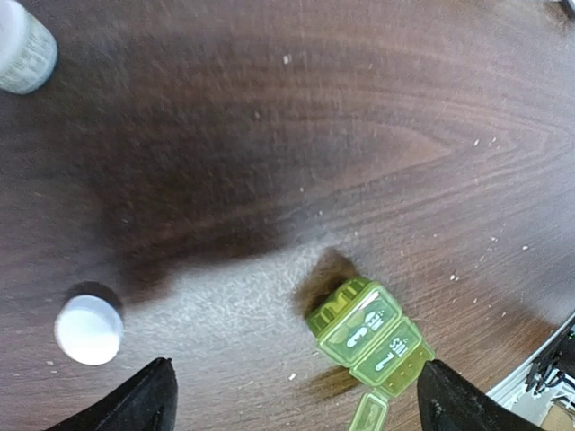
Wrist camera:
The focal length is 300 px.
Input: Estimate how much forward motion is left before the fingertips draw level with the small green pill box at x=368, y=332.
Output: About 3.9 cm along the axis.
Input: For the fingers to point straight at the round white cap at x=88, y=329, how much horizontal and vertical travel is needed?
Output: Just 8.8 cm to the left and 0.4 cm up.
Input: How far laterally do the gripper fingers have to travel to be aligned with the small green pill box at x=368, y=332?
Output: It's 3.3 cm to the right.
